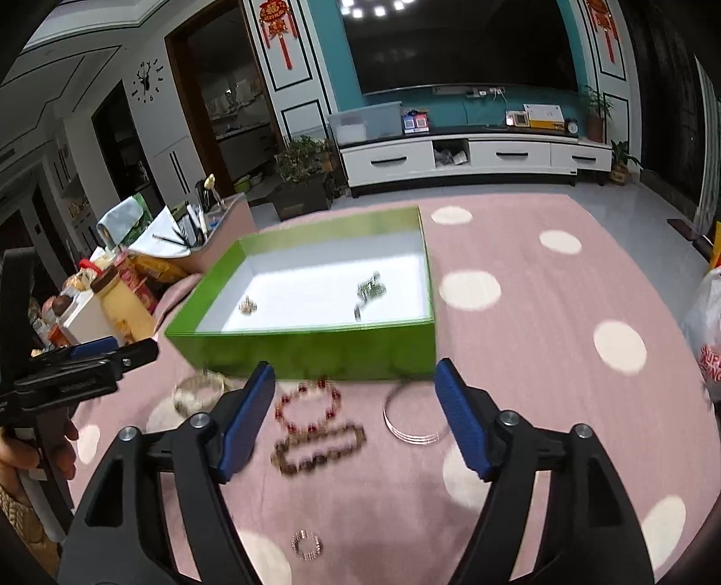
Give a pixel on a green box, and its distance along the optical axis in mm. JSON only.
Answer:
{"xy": [315, 346], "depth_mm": 213}

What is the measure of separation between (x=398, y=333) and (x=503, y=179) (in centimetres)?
187.5

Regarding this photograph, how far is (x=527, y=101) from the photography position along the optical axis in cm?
136.4

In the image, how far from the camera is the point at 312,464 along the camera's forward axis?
0.598 feet

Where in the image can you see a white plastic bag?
(707,342)

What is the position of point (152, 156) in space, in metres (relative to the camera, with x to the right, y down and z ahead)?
(-2.227, -1.475, 2.133)

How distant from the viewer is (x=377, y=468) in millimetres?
176

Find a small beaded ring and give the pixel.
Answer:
(306, 545)

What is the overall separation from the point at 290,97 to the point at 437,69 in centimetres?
110.0

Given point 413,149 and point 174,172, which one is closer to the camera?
point 413,149

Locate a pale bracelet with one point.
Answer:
[198, 391]

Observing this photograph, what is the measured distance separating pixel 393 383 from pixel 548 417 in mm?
140

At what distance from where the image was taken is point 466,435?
0.247 ft

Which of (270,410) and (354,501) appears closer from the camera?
(354,501)

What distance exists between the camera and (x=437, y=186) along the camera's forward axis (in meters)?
1.732

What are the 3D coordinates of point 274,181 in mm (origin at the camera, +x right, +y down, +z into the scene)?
(-1003, -1354, 3105)

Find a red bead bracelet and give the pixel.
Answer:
[308,405]

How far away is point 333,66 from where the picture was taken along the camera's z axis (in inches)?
59.23

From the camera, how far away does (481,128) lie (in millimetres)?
1501

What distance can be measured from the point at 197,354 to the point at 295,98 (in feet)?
6.963

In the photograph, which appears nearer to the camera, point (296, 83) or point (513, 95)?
point (513, 95)

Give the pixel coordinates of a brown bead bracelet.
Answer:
(320,450)

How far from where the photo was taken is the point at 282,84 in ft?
5.313
